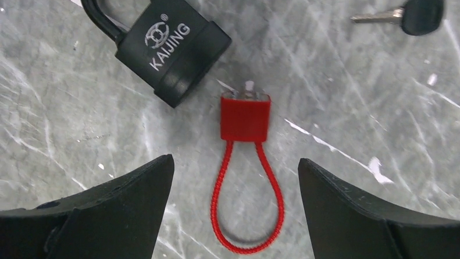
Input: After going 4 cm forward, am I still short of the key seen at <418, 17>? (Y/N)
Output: Y.
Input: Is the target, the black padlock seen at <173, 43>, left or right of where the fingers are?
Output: For the black padlock seen at <173, 43>, it's left.
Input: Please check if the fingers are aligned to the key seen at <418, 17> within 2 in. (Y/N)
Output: N.
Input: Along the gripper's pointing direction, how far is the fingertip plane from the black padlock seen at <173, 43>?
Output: About 5.0 cm, forward only.
